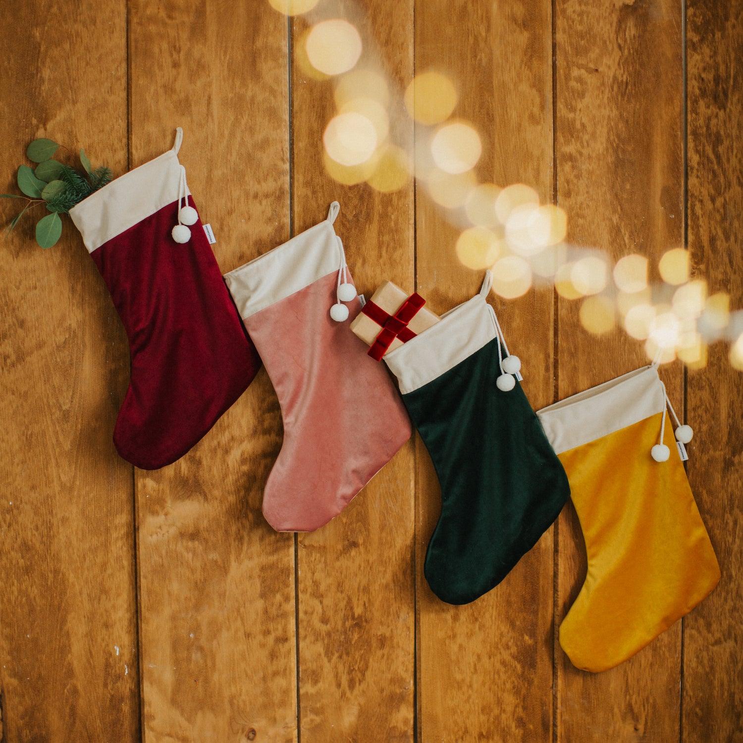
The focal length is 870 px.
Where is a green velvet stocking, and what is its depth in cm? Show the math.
Location: (476, 453)
Endpoints: (454, 310), (499, 582)
Apparent span = √((499 - 454)² + (582 - 310)²) = 276 px
Real span ≈ 37.1 cm
Depth = focal length · real span / apparent span = 870 · 37.1 / 276 = 116.9 cm
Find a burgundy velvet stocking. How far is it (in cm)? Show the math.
Location: (165, 310)
Endpoints: (141, 168), (188, 447)
Apparent span = √((188 - 141)² + (447 - 168)²) = 283 px
Real span ≈ 37.1 cm
Depth = focal length · real span / apparent span = 870 · 37.1 / 283 = 114.1 cm
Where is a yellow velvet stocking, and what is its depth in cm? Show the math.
Location: (628, 525)
Endpoints: (622, 378), (635, 652)
Apparent span = √((635 - 622)² + (652 - 378)²) = 274 px
Real span ≈ 38.4 cm
Depth = focal length · real span / apparent span = 870 · 38.4 / 274 = 121.9 cm
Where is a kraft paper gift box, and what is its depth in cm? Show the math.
Location: (392, 319)
Endpoints: (359, 337), (425, 301)
Apparent span = √((425 - 359)² + (337 - 301)²) = 75 px
Real span ≈ 9.9 cm
Depth = focal length · real span / apparent span = 870 · 9.9 / 75 = 114.8 cm
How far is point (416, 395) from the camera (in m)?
1.159
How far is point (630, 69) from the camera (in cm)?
124.7
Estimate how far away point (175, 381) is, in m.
1.144
